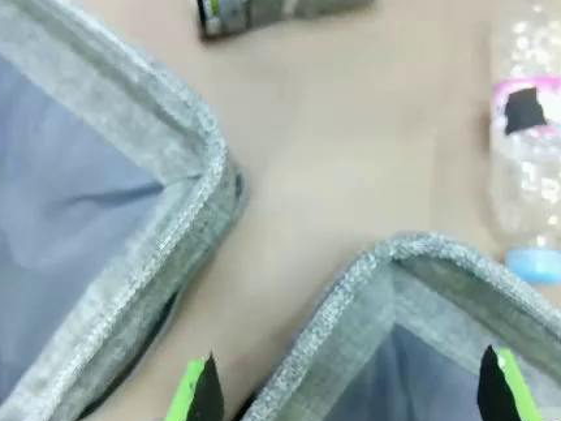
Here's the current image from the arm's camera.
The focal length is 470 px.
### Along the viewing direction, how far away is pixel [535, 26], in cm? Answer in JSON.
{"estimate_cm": 26.1}

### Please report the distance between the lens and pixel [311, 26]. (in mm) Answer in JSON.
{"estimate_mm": 277}

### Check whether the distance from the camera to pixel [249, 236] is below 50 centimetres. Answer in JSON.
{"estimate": true}

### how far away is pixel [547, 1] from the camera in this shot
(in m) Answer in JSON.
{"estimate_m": 0.292}

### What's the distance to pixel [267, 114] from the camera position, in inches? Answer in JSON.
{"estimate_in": 10.4}

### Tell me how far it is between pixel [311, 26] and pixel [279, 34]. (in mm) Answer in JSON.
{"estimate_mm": 21}

